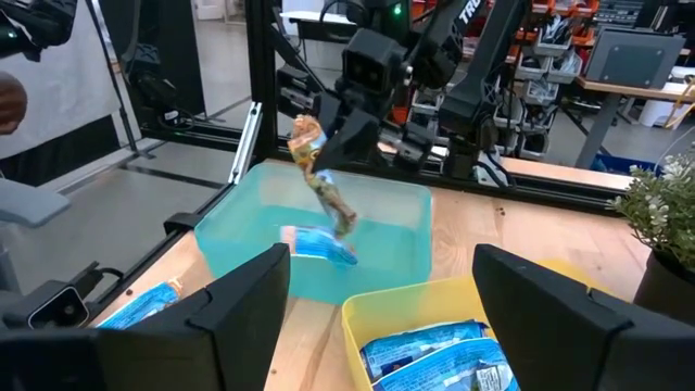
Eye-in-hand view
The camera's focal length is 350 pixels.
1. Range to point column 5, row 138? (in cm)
175
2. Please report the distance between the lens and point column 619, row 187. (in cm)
63
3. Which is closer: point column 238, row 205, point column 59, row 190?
point column 238, row 205
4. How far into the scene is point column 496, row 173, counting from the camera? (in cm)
61
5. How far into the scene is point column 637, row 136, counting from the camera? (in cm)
310
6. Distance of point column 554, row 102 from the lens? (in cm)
197
